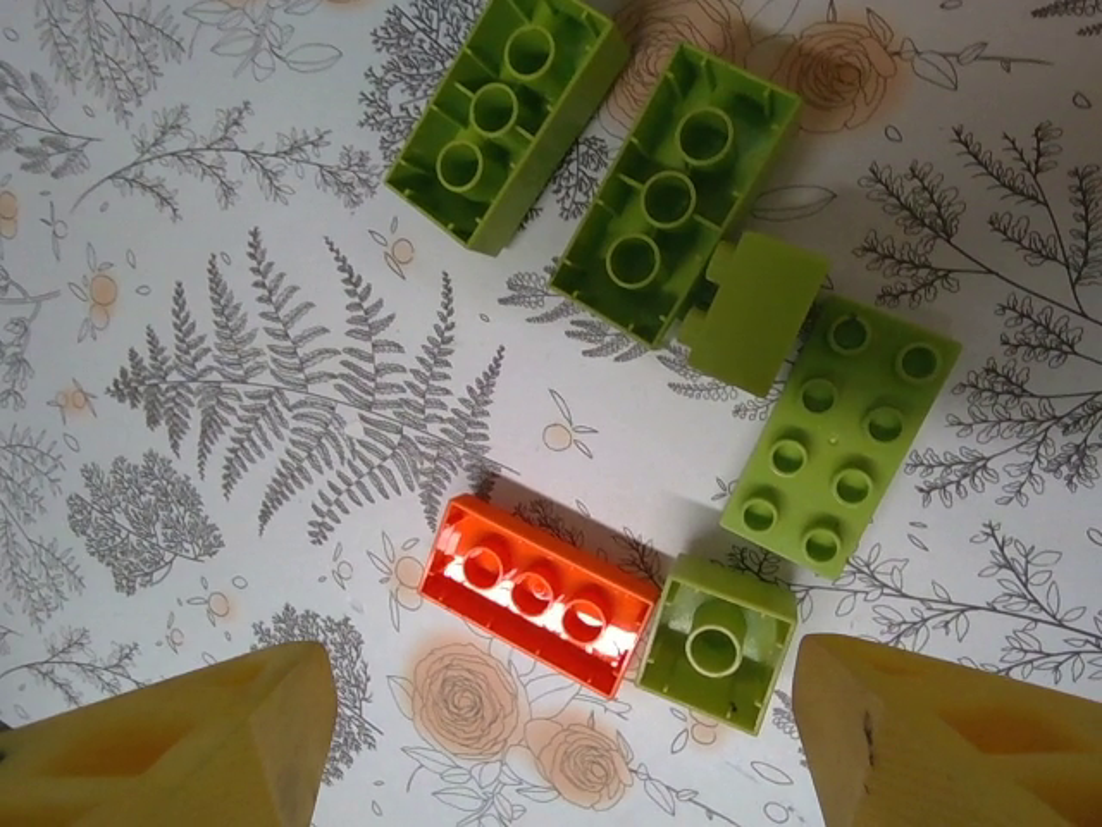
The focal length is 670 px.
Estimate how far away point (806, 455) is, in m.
0.16
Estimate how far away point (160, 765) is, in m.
0.06
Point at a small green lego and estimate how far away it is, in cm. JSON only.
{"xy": [538, 64], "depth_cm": 16.8}
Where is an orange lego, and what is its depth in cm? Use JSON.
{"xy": [510, 578], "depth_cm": 19.4}
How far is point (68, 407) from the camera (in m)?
0.25
